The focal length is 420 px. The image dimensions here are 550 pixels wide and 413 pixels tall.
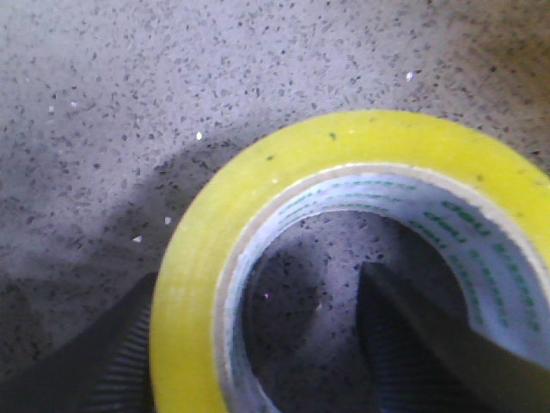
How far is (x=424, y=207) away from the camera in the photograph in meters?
0.13

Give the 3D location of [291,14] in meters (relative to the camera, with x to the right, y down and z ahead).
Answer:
(0.007, -0.071, 0.172)

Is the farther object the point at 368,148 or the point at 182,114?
the point at 182,114

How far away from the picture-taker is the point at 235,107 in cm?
16.5

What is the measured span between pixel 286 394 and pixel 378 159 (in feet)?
0.28

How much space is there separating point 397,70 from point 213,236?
0.348 ft

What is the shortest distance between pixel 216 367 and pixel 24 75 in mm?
146

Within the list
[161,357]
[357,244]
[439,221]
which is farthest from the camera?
[357,244]

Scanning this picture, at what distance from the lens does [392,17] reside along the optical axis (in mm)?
171

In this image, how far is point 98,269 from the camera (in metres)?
0.15

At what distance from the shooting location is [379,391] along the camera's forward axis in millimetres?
108

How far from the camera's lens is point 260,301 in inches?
5.87

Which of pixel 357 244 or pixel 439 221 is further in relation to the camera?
pixel 357 244

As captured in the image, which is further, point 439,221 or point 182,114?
point 182,114

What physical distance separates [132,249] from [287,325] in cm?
6.2

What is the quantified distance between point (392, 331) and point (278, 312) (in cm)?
6.0

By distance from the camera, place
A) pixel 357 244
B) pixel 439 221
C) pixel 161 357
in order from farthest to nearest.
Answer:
pixel 357 244 > pixel 439 221 > pixel 161 357

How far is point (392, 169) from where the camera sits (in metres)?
0.11

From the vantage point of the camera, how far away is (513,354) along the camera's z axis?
0.07 m

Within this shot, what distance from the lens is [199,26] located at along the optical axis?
174mm

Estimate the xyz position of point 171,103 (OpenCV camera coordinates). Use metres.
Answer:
(-0.041, -0.033, 0.167)

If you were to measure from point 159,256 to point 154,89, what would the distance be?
66 millimetres

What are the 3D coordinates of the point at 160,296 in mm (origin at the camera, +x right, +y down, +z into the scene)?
(-27, 26, 100)
